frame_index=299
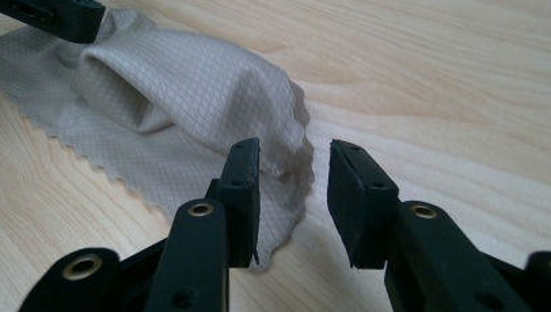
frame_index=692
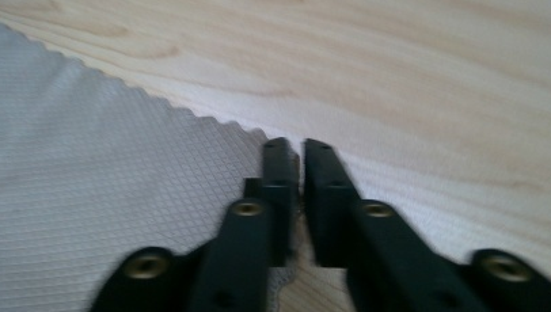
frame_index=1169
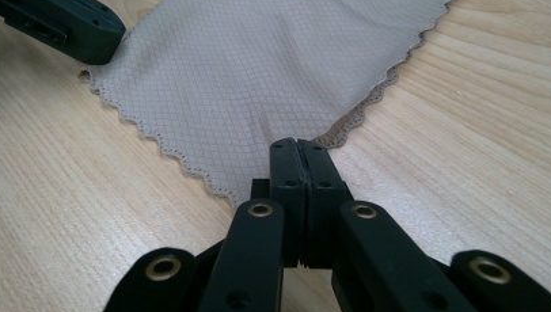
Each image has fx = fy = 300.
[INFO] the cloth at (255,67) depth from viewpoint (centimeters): 14.1
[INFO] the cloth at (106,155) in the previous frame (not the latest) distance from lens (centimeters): 11.8
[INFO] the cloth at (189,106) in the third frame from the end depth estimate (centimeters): 12.5
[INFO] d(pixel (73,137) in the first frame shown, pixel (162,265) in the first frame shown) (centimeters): 14.8
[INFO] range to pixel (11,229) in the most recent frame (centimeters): 11.1
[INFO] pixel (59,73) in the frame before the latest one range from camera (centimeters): 14.7
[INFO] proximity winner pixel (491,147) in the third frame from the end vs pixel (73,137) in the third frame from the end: pixel (491,147) in the third frame from the end
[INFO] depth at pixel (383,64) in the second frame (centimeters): 15.1
